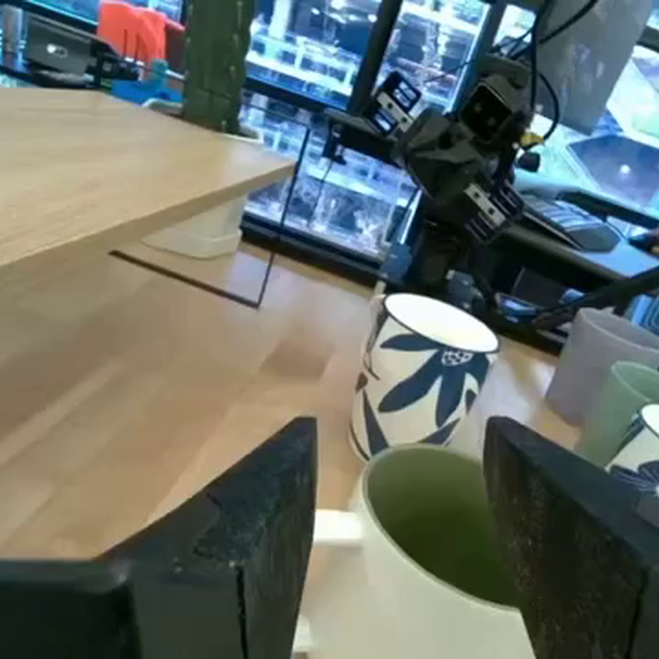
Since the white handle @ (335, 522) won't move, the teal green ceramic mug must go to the left in the image to meet it.
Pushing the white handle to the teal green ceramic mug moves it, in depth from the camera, farther
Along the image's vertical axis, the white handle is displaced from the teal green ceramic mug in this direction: down.
